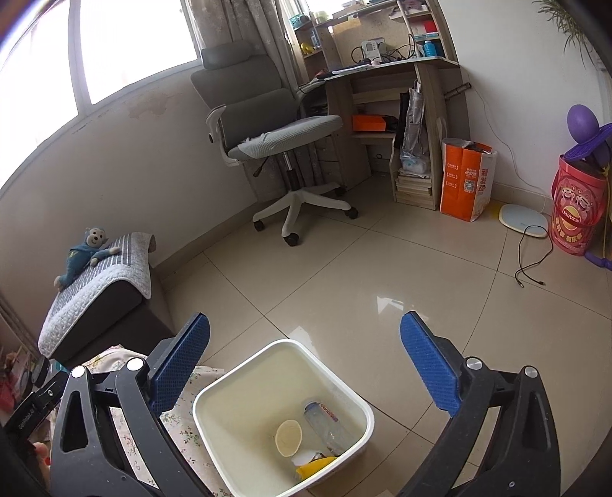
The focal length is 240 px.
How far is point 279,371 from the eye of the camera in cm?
37.1

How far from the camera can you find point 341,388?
27.0 cm

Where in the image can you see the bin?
(359, 424)

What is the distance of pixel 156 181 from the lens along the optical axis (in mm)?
1037

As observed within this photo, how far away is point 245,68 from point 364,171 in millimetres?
997

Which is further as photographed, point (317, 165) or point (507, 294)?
point (317, 165)

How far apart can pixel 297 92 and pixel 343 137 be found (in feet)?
1.257

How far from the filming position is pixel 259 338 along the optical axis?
0.709 metres

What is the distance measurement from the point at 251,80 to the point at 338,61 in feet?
2.117

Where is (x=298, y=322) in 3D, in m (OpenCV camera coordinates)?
(-0.026, 0.230, 0.723)

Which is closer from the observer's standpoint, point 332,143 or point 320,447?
point 320,447

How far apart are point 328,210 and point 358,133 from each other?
0.523 meters

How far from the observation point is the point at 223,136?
1.030 m

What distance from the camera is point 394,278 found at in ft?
2.478

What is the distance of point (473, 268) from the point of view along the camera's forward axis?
0.660 metres

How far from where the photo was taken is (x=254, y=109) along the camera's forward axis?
1.013 metres

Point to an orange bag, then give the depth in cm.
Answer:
(464, 177), 77.1 cm

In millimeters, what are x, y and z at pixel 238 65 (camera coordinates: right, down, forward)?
(-376, -1029, 976)

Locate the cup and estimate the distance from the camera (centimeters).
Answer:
(289, 437), 37.2 centimeters

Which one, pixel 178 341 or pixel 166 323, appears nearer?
pixel 178 341
